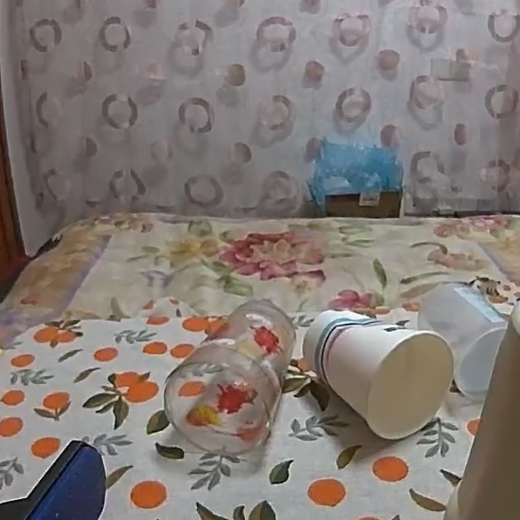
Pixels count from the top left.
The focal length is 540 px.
Measured across, the white paper cup at (x=390, y=372) comes to 60 mm.
The physical length of the white paper cup at (x=390, y=372) comes to roughly 93 mm.
